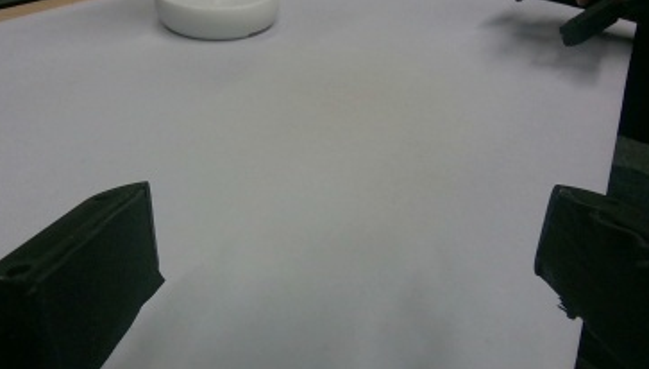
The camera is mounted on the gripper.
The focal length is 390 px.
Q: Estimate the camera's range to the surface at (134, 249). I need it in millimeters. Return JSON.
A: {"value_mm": 81}
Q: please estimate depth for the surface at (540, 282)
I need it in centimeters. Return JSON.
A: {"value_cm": 18.2}
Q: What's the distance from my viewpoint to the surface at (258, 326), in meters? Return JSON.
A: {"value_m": 0.155}
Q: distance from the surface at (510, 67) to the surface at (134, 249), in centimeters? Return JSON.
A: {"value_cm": 36.4}
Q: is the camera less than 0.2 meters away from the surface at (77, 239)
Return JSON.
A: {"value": true}
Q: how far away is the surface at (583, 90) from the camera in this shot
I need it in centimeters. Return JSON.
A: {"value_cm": 33.1}
